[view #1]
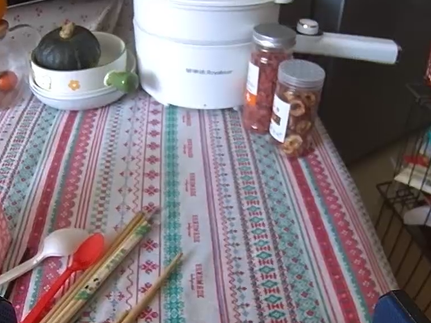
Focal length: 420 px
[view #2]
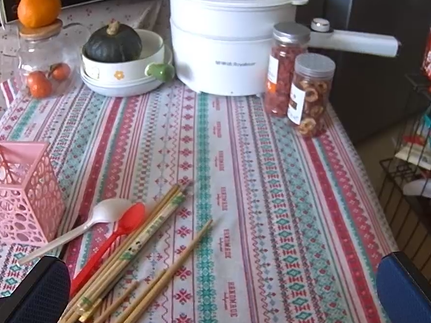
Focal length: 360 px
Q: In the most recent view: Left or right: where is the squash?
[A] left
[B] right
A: A
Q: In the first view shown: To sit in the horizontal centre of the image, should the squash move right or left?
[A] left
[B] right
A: B
